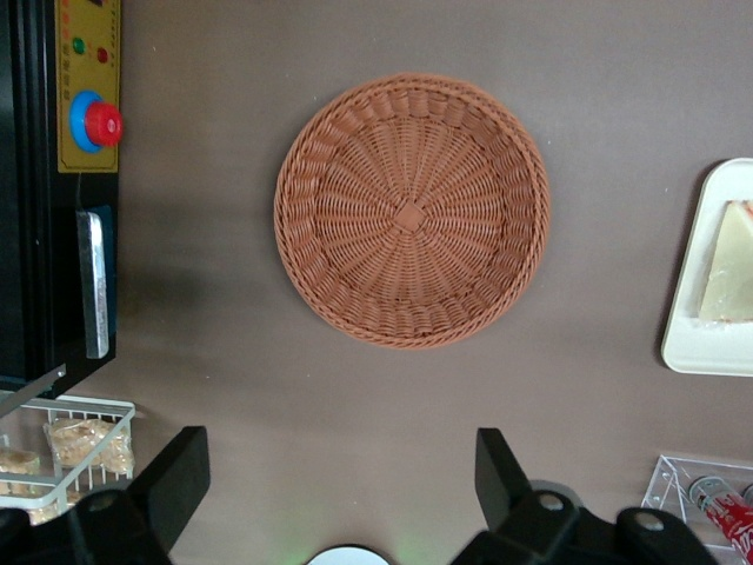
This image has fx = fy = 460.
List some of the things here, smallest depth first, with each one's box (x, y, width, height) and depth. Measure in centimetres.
1. black oven: [0, 0, 122, 397]; 41.9 cm
2. white wire basket: [0, 396, 135, 128]; 48.1 cm
3. round wicker basket: [274, 74, 275, 274]; 52.6 cm
4. white rectangular tray: [662, 159, 91, 218]; 57.9 cm
5. plastic-wrapped bread: [45, 419, 89, 55]; 60.5 cm
6. red soda can: [688, 477, 65, 88]; 62.6 cm
7. white wire basket: [641, 454, 112, 111]; 64.1 cm

